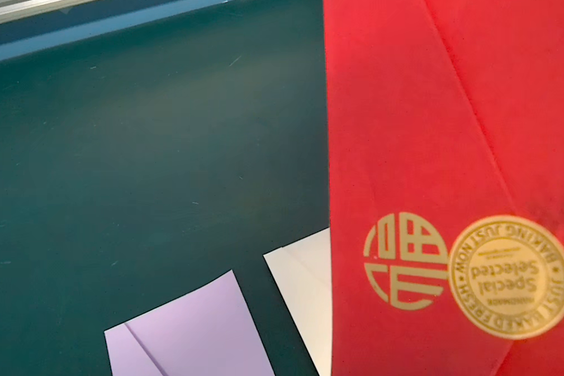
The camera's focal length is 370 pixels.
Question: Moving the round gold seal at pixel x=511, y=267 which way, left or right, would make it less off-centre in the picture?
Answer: Left

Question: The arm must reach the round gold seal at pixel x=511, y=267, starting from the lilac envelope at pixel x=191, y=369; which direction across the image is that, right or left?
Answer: Right

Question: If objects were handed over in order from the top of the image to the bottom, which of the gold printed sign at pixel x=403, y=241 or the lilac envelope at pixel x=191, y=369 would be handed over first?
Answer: The gold printed sign

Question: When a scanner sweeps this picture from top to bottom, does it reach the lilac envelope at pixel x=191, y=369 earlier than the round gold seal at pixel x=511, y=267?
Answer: No

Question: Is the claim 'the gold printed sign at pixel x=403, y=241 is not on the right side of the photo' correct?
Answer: No

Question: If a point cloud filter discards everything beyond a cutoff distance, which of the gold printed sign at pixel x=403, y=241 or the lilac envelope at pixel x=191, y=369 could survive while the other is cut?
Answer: The gold printed sign

